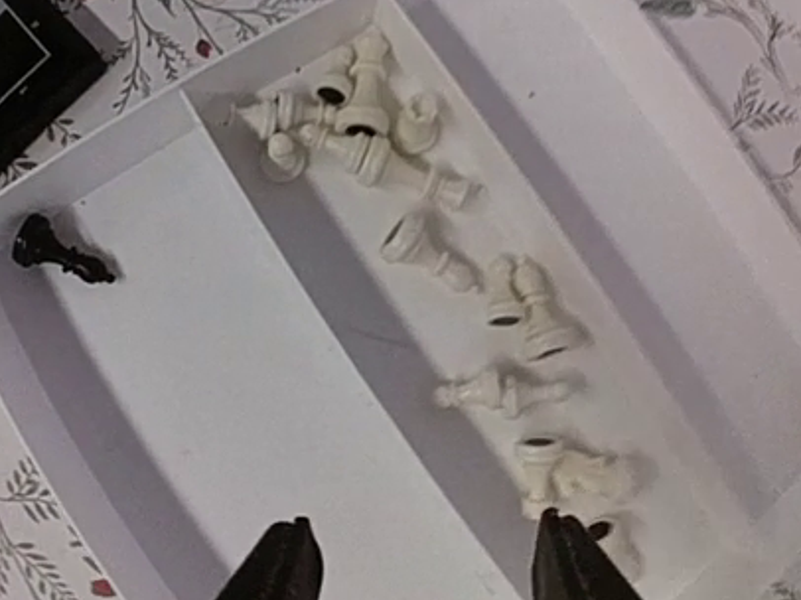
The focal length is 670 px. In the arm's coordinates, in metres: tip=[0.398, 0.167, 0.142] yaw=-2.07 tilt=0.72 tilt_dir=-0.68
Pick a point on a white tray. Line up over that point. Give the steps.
White tray: pixel (216, 395)
Where the gripper would land: (364, 458)
Error right in the image ≈ -0.051 m
Error up in the image ≈ 0.021 m
Image right, in the arm's axes = (cos(yaw), sin(yaw)) = (cos(-2.07), sin(-2.07)) = (-0.479, -0.878)
Image up, in the arm's axes = (-sin(yaw), cos(yaw)) = (0.878, -0.479)
Move = error right * image right + error up * image up = -0.051 * (-0.479, -0.878) + 0.021 * (0.878, -0.479) = (0.043, 0.035) m
Target = tip + move = (0.398, 0.167) + (0.043, 0.035) = (0.441, 0.202) m
Distance to move = sqrt(0.043^2 + 0.035^2) = 0.055 m
Lined up already (within 0.02 m)? 0.055 >= 0.02, so no
